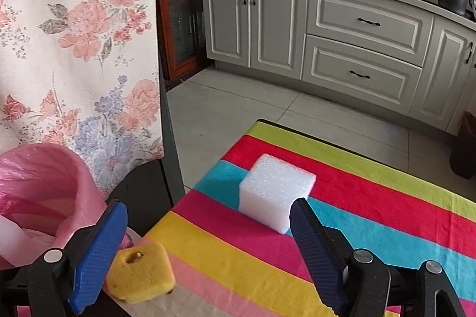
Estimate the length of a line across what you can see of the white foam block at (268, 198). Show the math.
Real size ≈ 7.4 cm
Edge pixels: (257, 220), (288, 163)
Apparent size = √((288 - 257)² + (220 - 163)²) = 65 px
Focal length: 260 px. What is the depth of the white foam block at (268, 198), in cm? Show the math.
Distance = focal length · real size / apparent size = 260 · 7.4 / 65 = 29.6 cm
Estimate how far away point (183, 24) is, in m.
1.912
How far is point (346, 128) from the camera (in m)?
1.388
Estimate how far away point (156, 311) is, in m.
0.217
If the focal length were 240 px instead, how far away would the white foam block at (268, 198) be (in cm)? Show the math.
Distance = focal length · real size / apparent size = 240 · 7.4 / 65 = 27.3 cm
